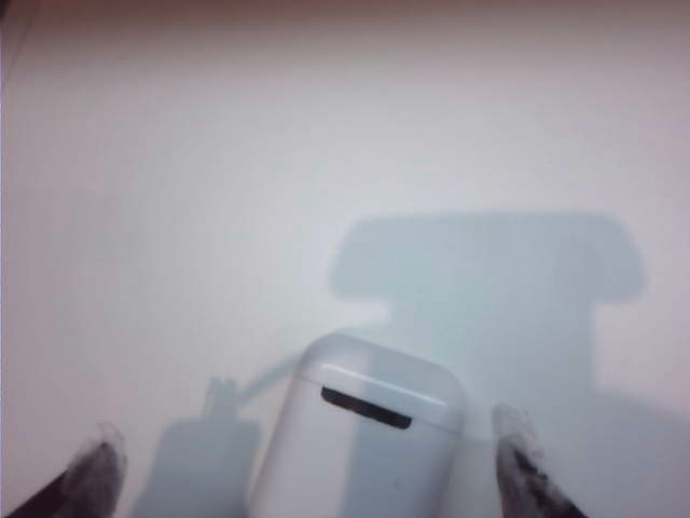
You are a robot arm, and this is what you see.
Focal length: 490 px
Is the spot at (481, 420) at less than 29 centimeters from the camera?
yes
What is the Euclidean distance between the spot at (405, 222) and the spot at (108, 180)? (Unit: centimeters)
11.0 centimeters
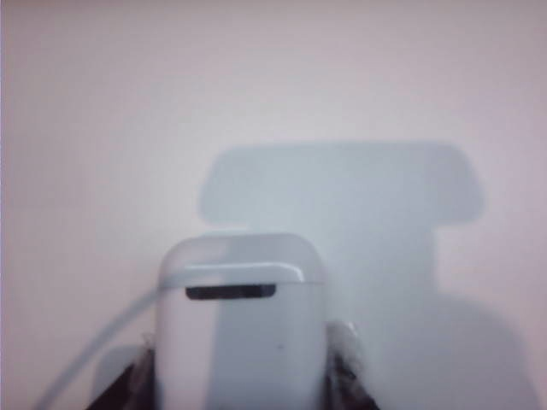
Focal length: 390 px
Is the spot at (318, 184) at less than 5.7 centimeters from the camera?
no
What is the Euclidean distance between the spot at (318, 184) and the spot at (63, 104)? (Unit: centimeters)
9.4 centimeters
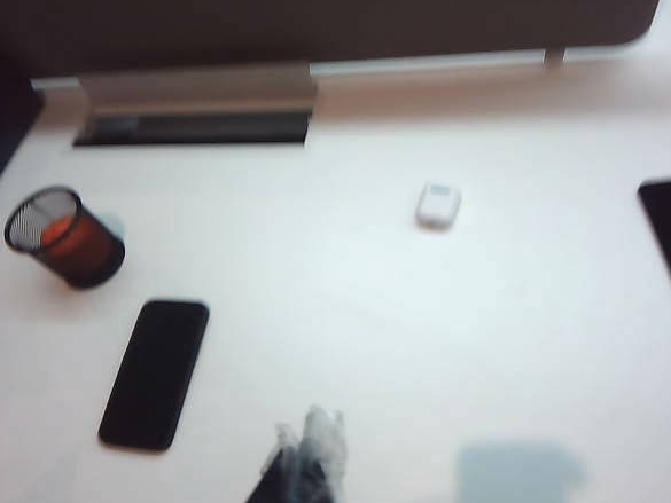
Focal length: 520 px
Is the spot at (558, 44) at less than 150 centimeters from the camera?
yes
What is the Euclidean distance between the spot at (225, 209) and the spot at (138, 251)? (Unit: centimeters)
12.0 centimeters
